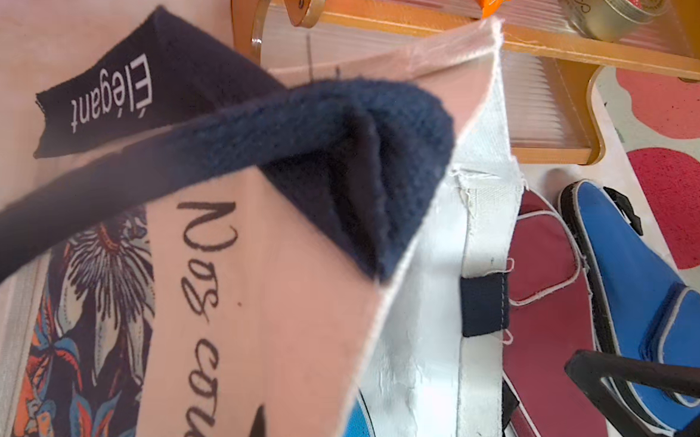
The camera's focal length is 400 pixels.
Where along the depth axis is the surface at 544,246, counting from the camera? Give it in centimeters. ~48.4 centimeters
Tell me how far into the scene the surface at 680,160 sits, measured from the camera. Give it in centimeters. ~71.6 centimeters
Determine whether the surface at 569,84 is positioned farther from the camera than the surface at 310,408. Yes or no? yes
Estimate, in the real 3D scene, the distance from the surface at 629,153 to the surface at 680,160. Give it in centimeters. ~6.5 centimeters
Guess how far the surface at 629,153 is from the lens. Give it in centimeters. ~76.6 centimeters
